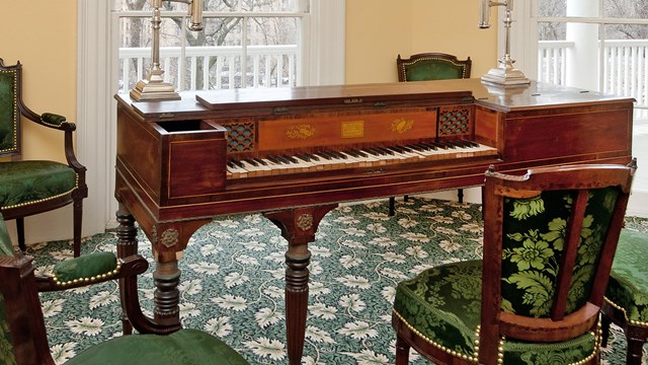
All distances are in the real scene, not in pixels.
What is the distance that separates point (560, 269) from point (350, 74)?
382cm

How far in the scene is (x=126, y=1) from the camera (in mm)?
5113

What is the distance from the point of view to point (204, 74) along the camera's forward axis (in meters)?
5.49

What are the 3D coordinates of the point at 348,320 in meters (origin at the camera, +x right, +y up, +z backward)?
(0.12, -0.65, -3.74)

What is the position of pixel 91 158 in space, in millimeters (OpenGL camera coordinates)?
(-1465, 150, -4977)

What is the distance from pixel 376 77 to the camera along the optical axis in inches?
231

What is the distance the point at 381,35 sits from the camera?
582 centimetres

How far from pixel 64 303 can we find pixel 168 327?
157 centimetres

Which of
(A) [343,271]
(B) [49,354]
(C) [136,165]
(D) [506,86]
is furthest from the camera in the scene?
(A) [343,271]

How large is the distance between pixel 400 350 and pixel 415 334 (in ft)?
0.51

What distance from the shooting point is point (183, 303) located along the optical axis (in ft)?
12.9

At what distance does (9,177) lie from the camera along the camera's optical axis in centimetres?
414

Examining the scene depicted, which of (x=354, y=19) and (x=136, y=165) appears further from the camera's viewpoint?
(x=354, y=19)

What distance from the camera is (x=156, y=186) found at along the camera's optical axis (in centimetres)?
265

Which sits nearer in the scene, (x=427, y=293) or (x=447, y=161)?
(x=427, y=293)

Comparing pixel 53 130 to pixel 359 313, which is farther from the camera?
pixel 53 130

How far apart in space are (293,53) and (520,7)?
1.67 metres

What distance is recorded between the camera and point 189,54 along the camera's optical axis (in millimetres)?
5410

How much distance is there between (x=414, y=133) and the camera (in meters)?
3.23

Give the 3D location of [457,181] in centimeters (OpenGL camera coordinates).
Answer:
(53, 0, -315)

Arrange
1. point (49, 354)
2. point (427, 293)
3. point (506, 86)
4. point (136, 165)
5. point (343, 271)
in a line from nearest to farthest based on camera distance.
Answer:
point (49, 354)
point (427, 293)
point (136, 165)
point (506, 86)
point (343, 271)

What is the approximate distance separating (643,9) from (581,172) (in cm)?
425

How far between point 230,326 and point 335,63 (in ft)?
8.50
